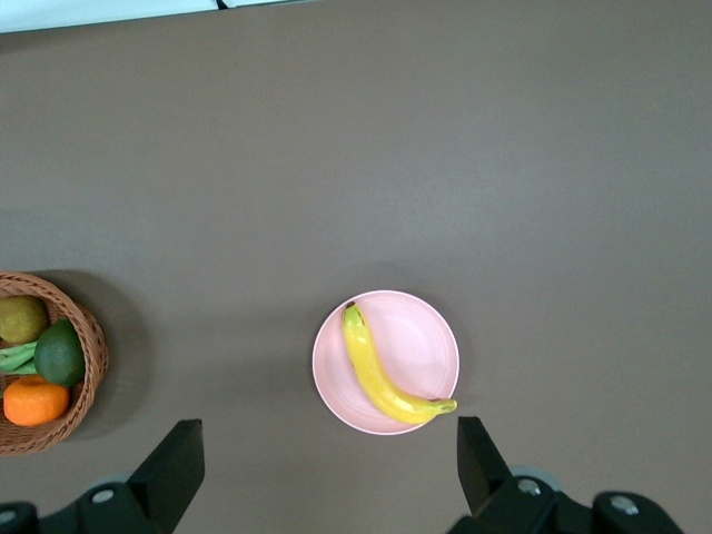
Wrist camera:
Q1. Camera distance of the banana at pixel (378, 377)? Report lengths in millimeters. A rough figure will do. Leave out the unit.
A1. 564

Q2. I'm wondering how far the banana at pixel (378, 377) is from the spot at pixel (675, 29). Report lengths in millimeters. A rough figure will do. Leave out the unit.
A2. 601

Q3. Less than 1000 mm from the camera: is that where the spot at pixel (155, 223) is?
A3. yes

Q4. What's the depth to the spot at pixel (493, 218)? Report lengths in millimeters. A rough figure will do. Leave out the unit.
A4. 584

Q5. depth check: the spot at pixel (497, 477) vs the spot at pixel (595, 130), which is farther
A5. spot at pixel (595, 130)

